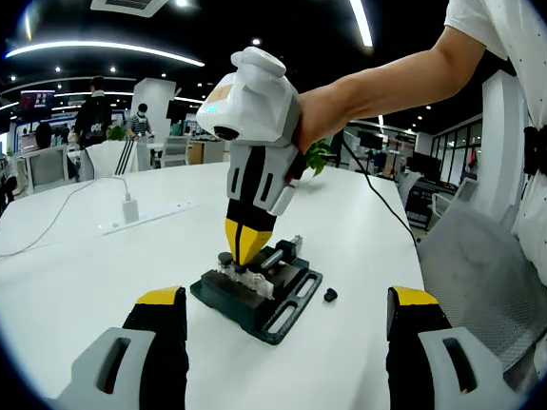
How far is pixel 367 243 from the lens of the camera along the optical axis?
43.8 cm

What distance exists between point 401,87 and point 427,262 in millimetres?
365

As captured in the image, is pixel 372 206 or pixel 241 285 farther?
pixel 372 206

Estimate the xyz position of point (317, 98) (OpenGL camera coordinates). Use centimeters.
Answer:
(4.1, 10.3, -17.2)

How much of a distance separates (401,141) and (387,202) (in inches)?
250.90

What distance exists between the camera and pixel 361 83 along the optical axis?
0.161 meters

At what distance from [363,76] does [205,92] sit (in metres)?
7.006

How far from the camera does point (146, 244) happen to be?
0.323 m

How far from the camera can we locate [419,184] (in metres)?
2.359

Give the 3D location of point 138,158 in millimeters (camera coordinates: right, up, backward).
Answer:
(-817, 279, -993)

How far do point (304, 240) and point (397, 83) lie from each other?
34.8cm

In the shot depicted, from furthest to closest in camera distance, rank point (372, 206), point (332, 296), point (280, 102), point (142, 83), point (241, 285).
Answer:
point (142, 83), point (372, 206), point (332, 296), point (241, 285), point (280, 102)

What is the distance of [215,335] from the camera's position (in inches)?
7.04

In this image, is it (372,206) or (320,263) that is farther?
(372,206)

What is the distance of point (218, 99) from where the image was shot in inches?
5.35

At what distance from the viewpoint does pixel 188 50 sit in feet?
11.057

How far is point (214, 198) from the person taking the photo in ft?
2.056

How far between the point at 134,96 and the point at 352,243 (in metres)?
6.568

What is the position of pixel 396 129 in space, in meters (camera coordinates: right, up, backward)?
(4.121, 2.567, -5.559)

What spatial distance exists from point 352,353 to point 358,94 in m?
0.274

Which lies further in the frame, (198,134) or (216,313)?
(198,134)

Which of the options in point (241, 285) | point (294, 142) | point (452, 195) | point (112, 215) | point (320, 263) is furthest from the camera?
point (452, 195)

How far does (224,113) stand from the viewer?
0.134m
